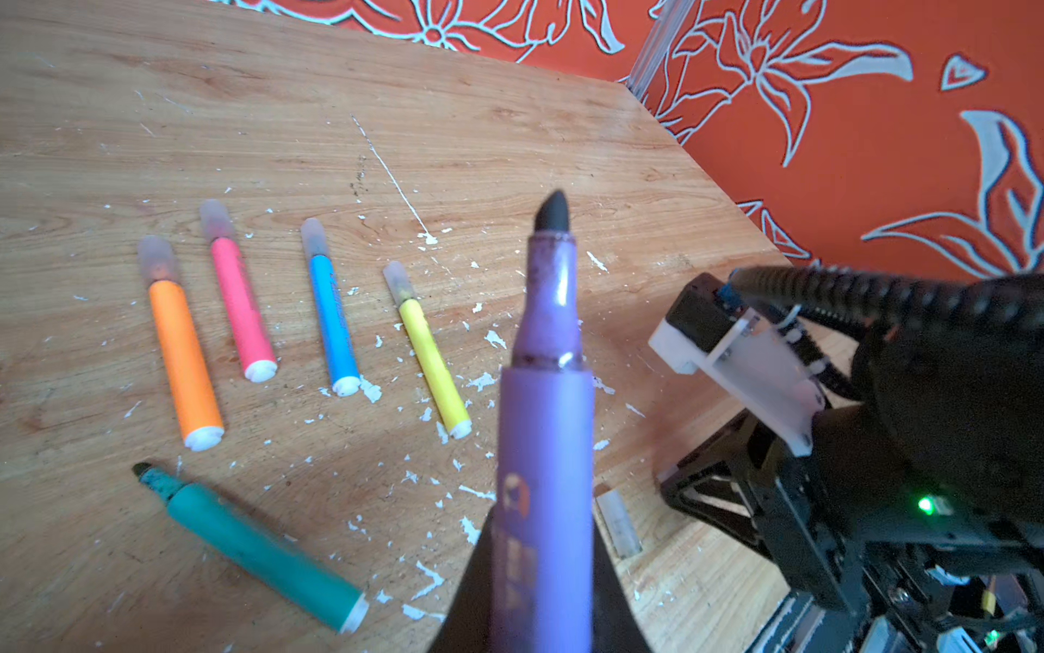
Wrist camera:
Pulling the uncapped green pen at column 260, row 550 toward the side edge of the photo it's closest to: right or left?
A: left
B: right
A
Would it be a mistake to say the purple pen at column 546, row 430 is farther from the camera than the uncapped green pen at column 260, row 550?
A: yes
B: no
A
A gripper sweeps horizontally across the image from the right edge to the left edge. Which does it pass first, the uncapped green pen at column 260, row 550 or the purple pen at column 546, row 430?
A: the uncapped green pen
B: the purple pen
B
